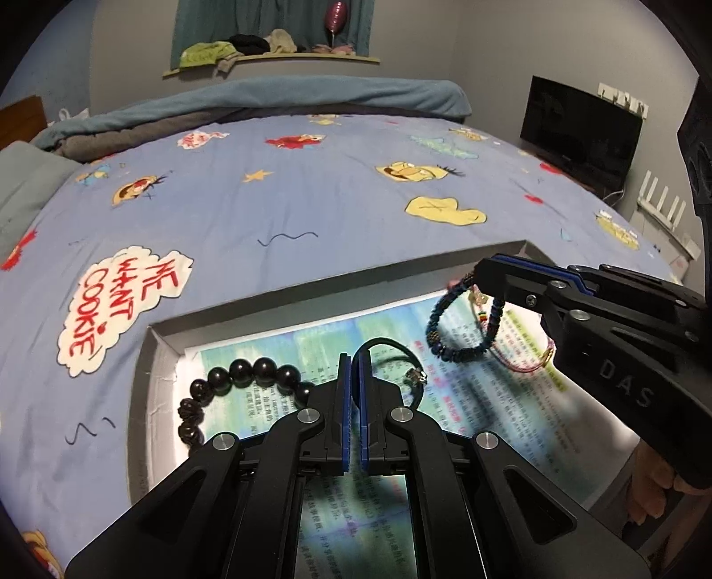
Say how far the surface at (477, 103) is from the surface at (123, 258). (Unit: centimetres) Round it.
227 cm

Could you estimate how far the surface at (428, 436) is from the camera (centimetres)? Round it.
7 cm

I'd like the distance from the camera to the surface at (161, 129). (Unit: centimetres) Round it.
60 cm

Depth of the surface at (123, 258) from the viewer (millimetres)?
212 mm

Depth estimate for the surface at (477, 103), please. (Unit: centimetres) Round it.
156 cm

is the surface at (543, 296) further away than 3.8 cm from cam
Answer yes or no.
yes

